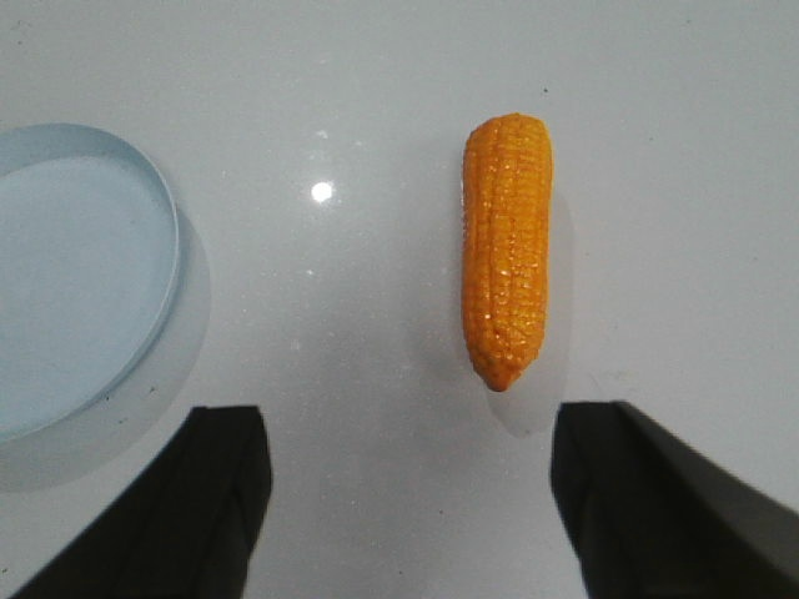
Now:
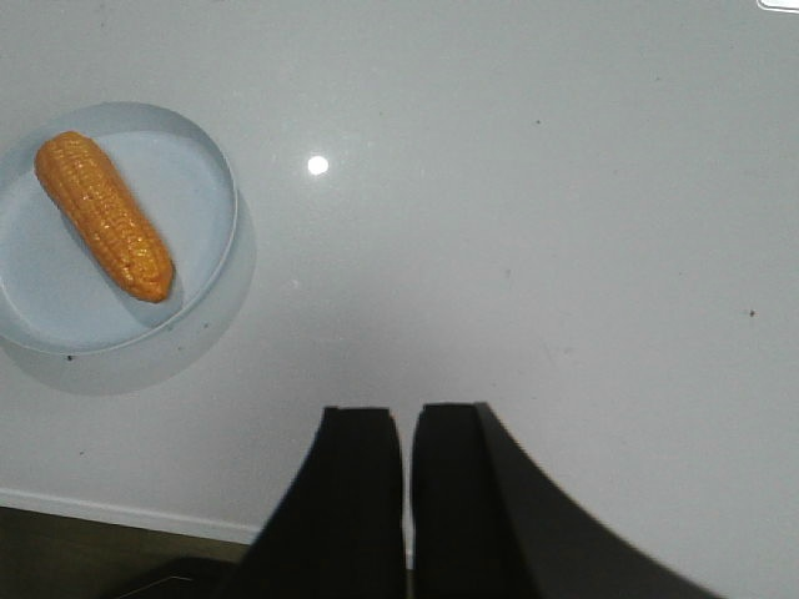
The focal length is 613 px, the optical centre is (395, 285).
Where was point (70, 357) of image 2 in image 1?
out of view
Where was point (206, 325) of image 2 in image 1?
[153, 388]
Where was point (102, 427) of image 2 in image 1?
[30, 534]
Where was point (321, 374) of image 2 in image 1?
[301, 439]
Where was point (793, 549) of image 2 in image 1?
out of view
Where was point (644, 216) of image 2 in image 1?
[693, 193]
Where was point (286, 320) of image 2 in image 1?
[252, 371]
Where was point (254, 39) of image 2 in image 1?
[193, 37]
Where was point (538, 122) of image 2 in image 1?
[544, 94]
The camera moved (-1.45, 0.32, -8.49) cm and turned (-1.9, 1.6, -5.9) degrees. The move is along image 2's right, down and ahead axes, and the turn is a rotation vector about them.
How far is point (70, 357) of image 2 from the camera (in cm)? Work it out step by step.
In image 1: out of view, so can't triangulate
Estimated depth ≈ 39.6 cm
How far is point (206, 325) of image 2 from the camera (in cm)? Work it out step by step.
In image 1: (153, 388)
Lens distortion: small
Without the rotation = (153, 388) rotated by (1.9, -1.6, 5.9) degrees = (126, 342)
Disparity in x = 126 - 206 = -80 px
Pixels from centre = 126 - 395 = -269 px
Depth = (focal length × move right - pixels from centre × move ahead) / disparity = (613 × (-1.45) - (-269) × (-8.49)) / (-80) = (-888.85 - 2283.81) / (-80) = -3172.66 / (-80) = 39.7 cm
